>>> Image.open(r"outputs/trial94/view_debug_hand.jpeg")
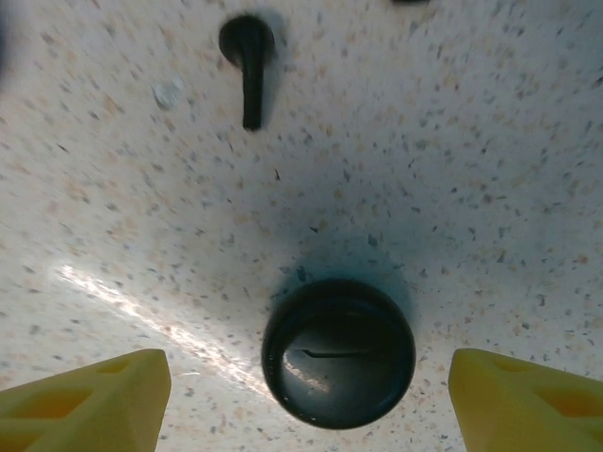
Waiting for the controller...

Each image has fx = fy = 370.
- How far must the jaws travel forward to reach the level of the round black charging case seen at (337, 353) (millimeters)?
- 16 mm
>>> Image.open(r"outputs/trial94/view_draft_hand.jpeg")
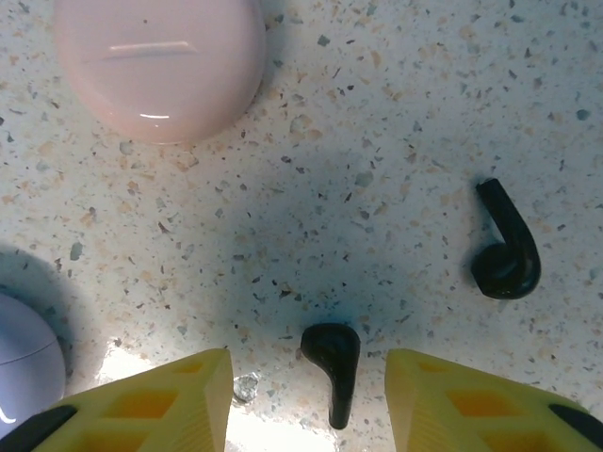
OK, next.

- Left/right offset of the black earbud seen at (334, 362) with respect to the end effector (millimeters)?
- 7 mm to the right
